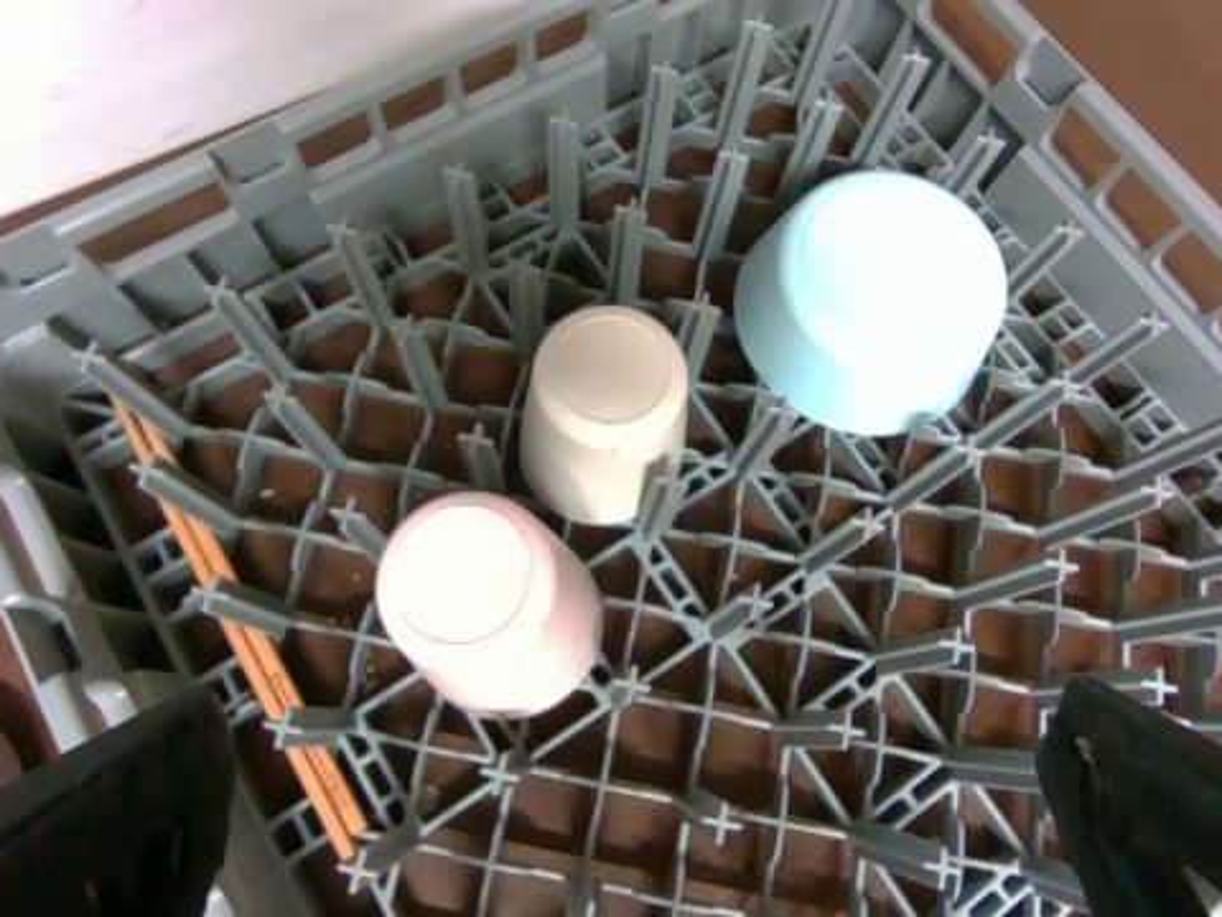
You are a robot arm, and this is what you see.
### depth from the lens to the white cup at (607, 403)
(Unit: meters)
0.298 meters

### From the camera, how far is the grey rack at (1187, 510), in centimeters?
39.2 centimeters

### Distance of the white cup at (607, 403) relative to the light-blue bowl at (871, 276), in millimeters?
126 millimeters

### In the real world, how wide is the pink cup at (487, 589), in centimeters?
5.8 centimeters

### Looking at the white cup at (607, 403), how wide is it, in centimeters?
5.9 centimeters

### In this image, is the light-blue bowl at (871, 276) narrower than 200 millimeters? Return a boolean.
True

